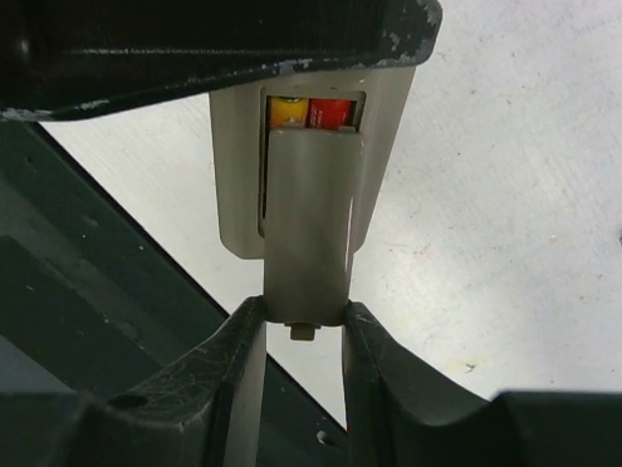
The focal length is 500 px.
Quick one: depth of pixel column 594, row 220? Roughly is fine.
0.29 m
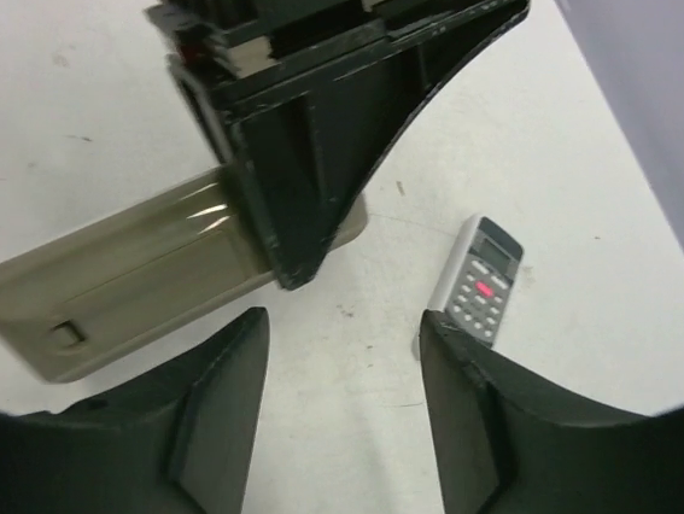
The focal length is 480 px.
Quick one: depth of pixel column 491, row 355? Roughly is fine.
0.10 m
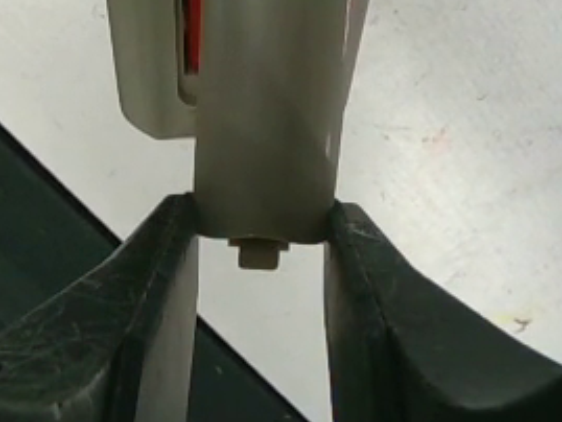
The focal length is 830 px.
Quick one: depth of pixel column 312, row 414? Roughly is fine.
0.39 m
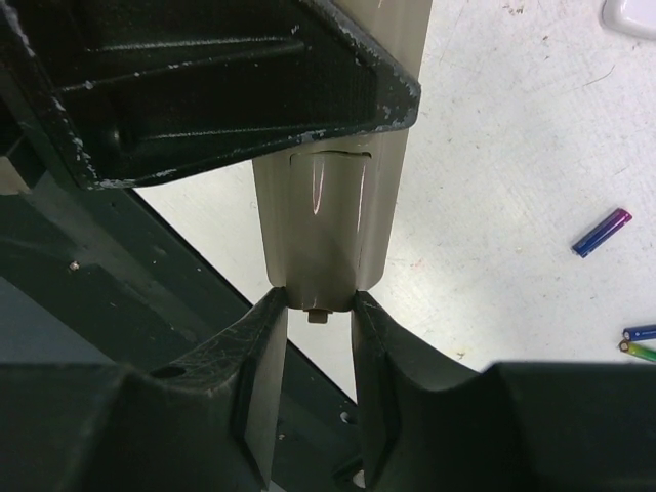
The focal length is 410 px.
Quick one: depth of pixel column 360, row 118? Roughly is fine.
0.10 m
